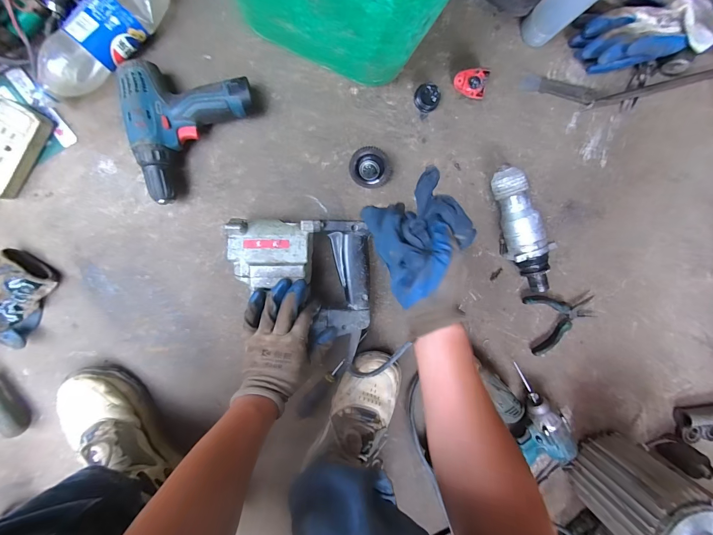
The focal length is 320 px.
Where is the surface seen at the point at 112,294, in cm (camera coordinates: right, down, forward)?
(-38.4, 4.3, 49.9)

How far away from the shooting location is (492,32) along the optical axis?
0.532 meters

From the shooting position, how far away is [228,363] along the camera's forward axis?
21.07 inches

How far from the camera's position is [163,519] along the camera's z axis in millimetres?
257

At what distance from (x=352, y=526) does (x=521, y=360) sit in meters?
0.469

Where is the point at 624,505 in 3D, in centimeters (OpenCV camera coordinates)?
(43.9, 38.9, 51.8)

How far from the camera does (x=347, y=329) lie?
19.33 inches

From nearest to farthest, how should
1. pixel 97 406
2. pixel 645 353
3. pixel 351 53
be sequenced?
pixel 351 53 → pixel 97 406 → pixel 645 353

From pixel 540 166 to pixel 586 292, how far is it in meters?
0.255

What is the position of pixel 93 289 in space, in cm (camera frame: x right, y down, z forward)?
(-41.4, 3.5, 49.8)

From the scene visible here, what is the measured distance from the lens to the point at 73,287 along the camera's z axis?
1.618ft

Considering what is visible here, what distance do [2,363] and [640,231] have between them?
3.702 ft

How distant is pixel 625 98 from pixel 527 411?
599mm

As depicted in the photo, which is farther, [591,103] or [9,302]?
[591,103]

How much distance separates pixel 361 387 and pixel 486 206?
378 mm

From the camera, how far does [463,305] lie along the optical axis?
582 mm

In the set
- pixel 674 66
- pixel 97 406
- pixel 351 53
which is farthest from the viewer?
pixel 674 66

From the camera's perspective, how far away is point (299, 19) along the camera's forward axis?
1.294 ft

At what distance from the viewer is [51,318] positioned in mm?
497

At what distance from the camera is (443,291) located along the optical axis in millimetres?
348

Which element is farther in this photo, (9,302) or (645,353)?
(645,353)

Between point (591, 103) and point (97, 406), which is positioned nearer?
point (97, 406)

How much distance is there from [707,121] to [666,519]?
71.1cm
